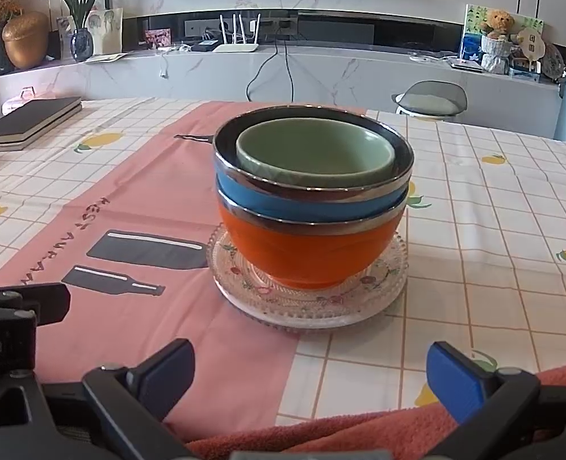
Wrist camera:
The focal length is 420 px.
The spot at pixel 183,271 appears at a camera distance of 0.334 meters.
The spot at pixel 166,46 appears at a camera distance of 1.983 meters.
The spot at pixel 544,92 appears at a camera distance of 1.505 meters.
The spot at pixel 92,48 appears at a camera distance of 1.996 meters.
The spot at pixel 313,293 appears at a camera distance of 0.280 meters.
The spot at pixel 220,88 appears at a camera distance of 1.846 meters.
